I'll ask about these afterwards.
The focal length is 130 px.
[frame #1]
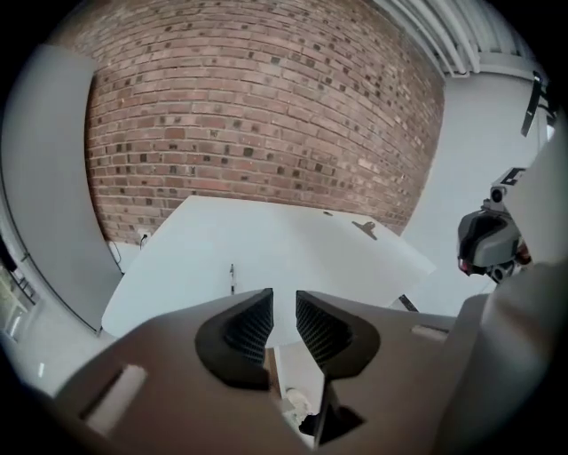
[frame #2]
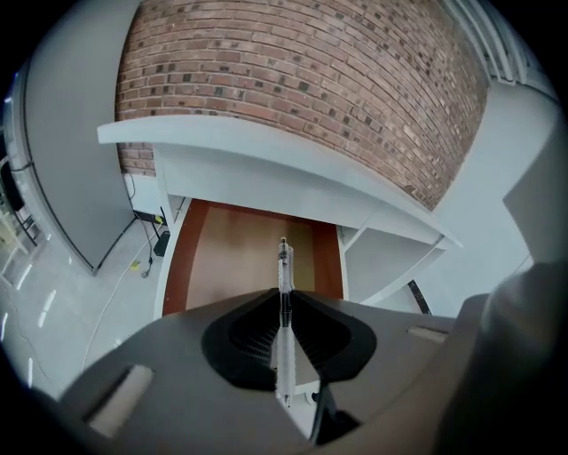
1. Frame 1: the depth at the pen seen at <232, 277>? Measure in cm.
25.7
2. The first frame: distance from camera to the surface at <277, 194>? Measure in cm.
71.7
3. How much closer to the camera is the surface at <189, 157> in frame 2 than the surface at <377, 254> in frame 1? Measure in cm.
36.7
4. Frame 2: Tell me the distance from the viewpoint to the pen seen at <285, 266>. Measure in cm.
13.0
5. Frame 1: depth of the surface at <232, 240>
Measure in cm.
36.5
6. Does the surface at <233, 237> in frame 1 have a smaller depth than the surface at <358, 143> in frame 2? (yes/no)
Yes
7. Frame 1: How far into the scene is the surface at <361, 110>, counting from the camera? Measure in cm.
55.9
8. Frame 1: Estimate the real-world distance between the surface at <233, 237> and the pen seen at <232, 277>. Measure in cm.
14.6
